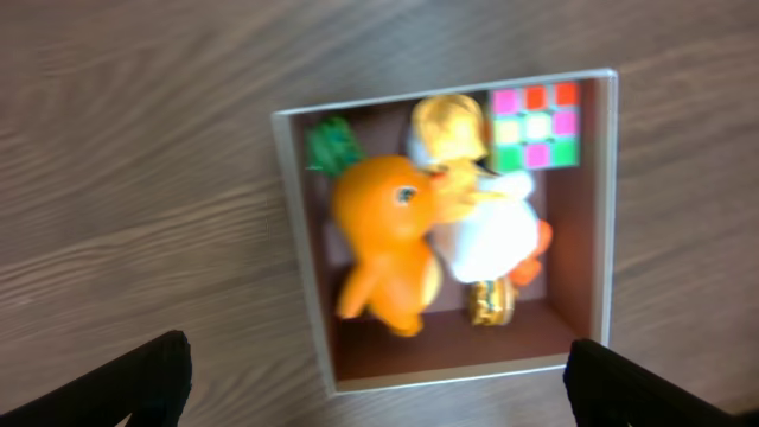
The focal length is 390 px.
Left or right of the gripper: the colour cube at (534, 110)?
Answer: right
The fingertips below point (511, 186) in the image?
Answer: yes
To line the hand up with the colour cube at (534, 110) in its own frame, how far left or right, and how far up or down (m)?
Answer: 0.100 m right / 0.023 m up
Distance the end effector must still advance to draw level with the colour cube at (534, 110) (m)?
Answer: 0.184 m
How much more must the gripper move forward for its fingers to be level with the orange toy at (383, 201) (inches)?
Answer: 5.3 in
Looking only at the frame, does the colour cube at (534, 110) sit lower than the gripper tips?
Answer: no
